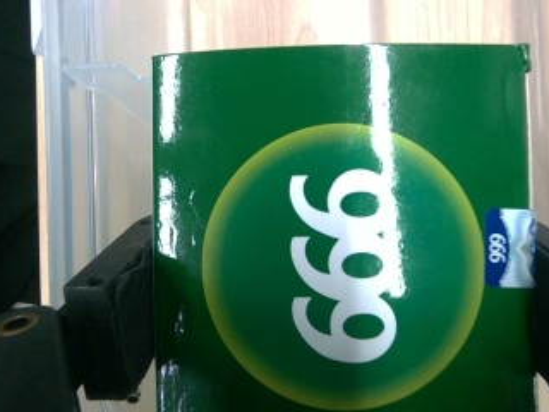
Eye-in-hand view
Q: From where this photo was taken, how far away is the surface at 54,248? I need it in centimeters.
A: Approximately 18.4 centimeters.
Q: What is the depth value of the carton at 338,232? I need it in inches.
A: That's 2.6 inches.
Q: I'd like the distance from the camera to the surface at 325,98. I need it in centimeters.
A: Estimated at 6.6 centimeters.
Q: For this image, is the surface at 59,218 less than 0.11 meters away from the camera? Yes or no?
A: No
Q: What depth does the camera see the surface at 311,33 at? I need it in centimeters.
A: The camera is 18.4 centimeters from the surface at 311,33.
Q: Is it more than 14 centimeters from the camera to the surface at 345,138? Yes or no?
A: No
